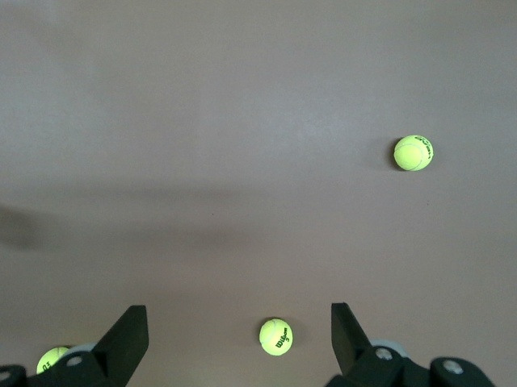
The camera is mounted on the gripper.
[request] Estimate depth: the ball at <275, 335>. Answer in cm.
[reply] 60.9
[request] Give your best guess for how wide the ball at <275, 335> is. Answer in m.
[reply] 0.068
